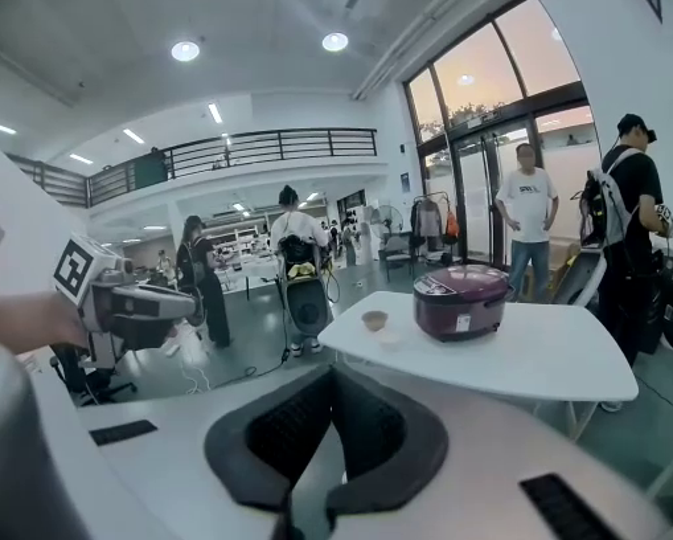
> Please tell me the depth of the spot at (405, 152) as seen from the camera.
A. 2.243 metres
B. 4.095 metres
B
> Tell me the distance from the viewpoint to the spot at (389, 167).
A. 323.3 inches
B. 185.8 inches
B
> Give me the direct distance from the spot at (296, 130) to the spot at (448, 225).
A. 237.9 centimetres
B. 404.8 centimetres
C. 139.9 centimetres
B
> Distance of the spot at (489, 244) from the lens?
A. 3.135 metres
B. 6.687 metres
A
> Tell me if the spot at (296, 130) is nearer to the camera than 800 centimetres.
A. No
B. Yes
B
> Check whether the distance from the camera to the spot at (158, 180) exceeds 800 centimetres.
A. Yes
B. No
B
